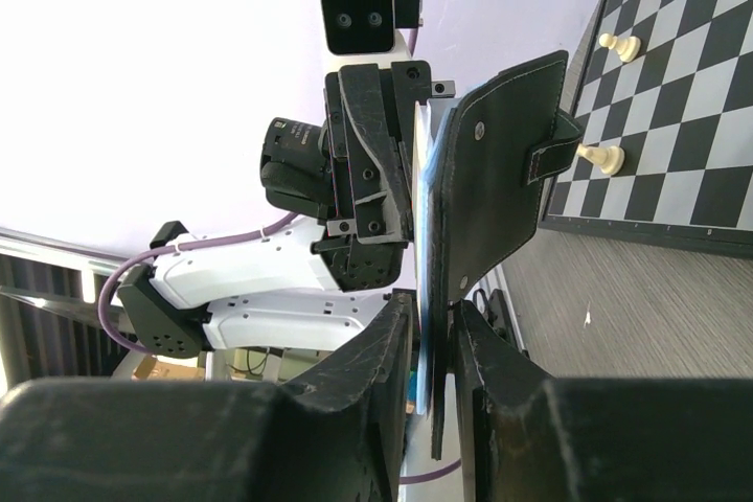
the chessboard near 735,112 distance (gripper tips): 9.2 in
